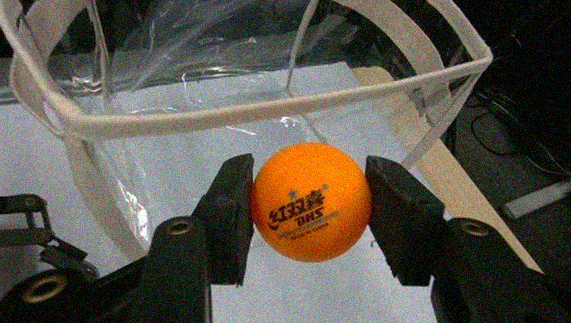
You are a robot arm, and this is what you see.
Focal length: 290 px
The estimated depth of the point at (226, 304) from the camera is 26.8 centimeters.
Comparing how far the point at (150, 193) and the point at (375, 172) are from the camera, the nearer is the point at (375, 172).
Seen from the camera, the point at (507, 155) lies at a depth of 141.3 centimeters.
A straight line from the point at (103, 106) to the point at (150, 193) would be 11.7 centimeters long.
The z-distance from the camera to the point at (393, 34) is 28.0 centimeters.
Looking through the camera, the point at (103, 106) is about 33.1 centimeters away.
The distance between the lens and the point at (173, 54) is 31.4 centimeters.
